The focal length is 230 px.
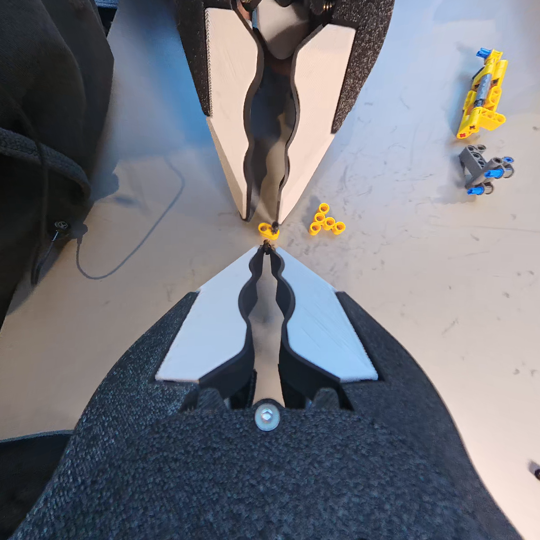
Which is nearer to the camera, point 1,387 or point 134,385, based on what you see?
point 134,385

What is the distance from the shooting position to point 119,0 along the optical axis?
191mm

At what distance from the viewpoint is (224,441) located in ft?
0.156

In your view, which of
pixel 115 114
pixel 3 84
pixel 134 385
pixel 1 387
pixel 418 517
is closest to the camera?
pixel 418 517

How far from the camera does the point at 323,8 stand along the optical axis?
98mm

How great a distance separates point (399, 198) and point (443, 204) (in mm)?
36

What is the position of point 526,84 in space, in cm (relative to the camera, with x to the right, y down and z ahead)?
(22.0, -15.9, 19.4)

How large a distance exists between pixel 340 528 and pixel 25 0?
9.15 inches

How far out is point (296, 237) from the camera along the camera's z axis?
0.558ft

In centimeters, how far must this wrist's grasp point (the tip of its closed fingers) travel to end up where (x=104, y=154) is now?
14.8

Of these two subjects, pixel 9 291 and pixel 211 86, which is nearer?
pixel 211 86

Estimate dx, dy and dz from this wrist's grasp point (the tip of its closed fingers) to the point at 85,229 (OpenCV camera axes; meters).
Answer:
(-0.135, -0.015, 0.013)

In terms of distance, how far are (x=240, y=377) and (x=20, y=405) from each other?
0.180 metres

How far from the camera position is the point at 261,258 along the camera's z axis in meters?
0.134

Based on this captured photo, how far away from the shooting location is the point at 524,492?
0.495ft

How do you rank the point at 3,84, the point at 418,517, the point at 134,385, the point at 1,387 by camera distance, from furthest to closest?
1. the point at 1,387
2. the point at 3,84
3. the point at 134,385
4. the point at 418,517

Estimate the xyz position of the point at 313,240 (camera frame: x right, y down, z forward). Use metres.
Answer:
(0.033, -0.023, 0.170)

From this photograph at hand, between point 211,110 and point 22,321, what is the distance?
186 mm

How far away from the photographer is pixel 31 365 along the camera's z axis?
15.2 cm

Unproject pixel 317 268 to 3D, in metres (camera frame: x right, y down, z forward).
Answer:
(0.035, -0.001, 0.168)

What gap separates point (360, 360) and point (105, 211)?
0.192 meters

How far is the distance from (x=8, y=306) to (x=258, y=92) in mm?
244

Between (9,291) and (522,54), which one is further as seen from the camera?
(522,54)

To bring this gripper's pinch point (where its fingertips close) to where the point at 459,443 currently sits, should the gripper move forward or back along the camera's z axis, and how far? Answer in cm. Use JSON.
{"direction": "back", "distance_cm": 10.2}

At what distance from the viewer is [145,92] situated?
181 millimetres

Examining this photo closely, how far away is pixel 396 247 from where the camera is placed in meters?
0.171

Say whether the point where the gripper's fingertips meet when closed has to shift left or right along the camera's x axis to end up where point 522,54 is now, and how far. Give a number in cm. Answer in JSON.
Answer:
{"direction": "right", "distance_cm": 22.0}
